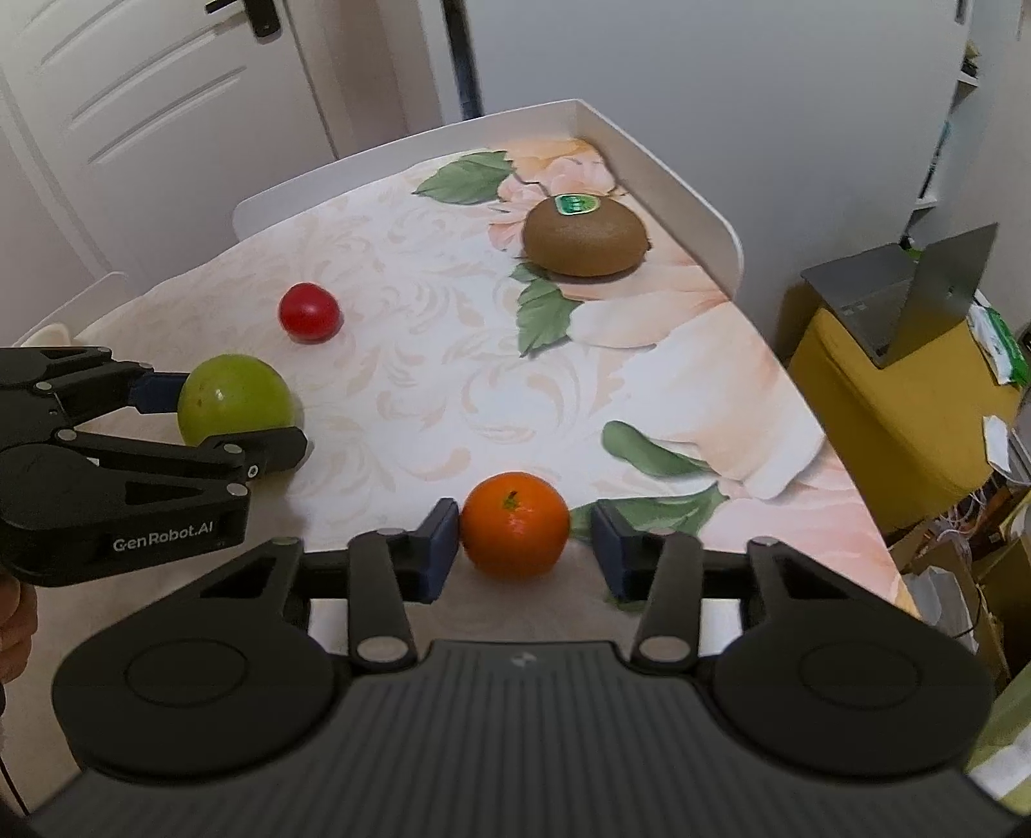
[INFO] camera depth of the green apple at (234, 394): 16.7 cm
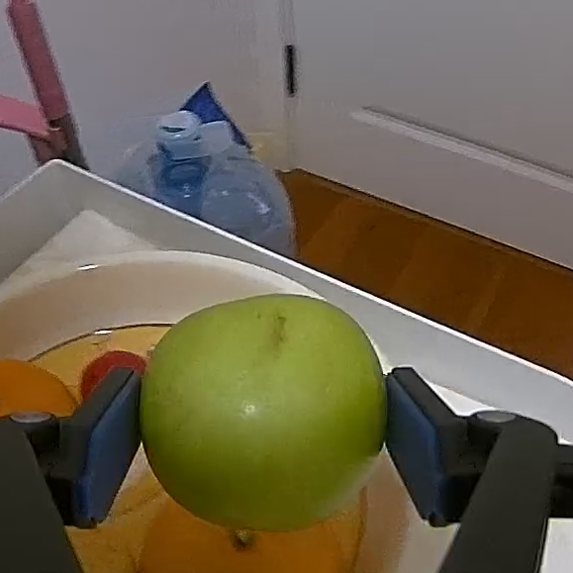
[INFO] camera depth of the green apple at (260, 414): 11.5 cm
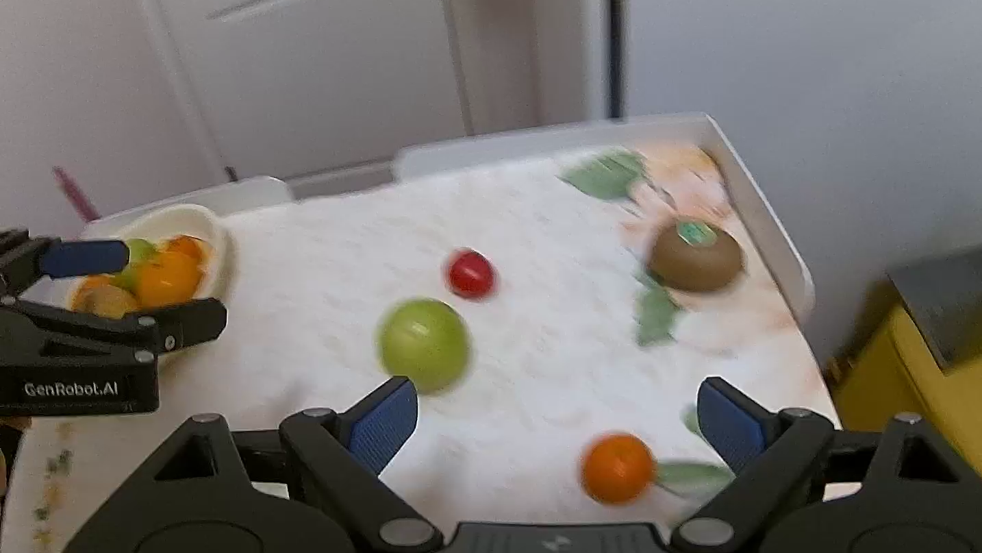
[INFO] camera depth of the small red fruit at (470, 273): 32.9 cm
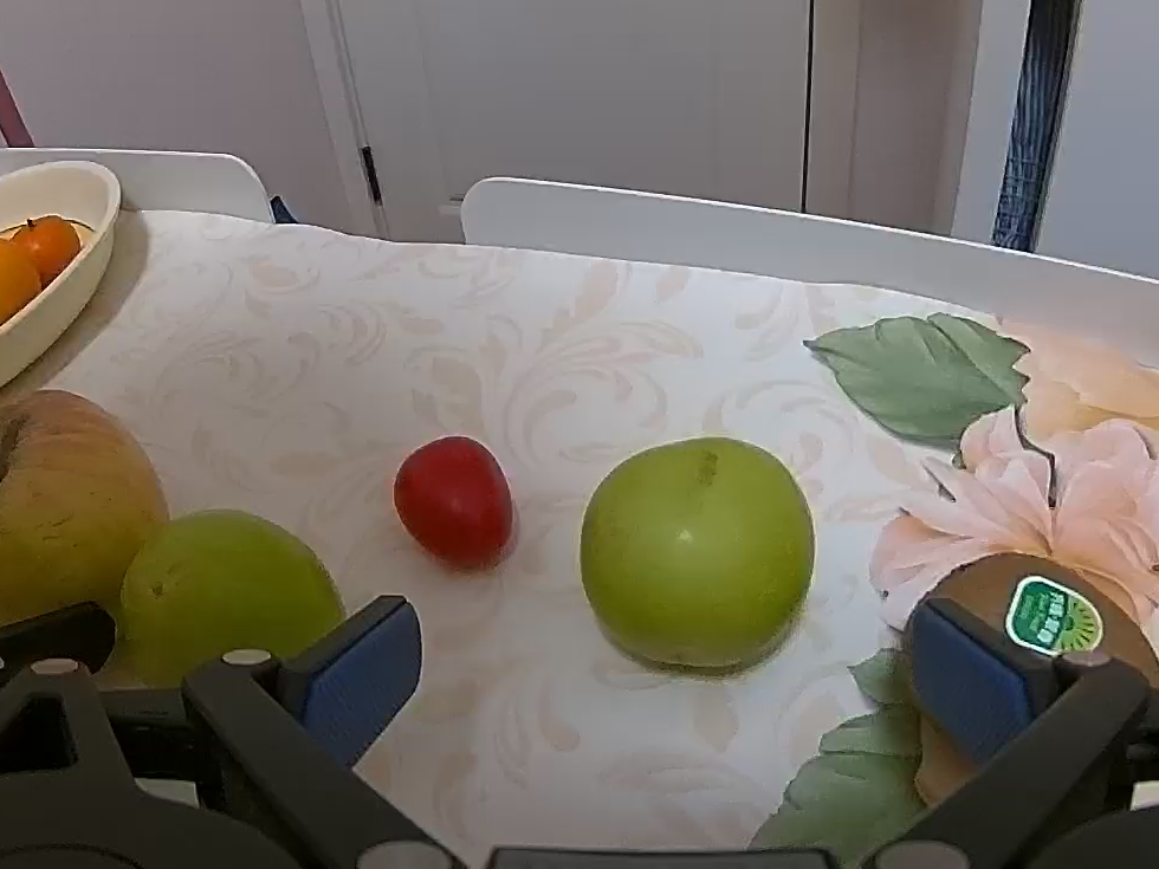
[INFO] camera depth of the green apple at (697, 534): 17.9 cm
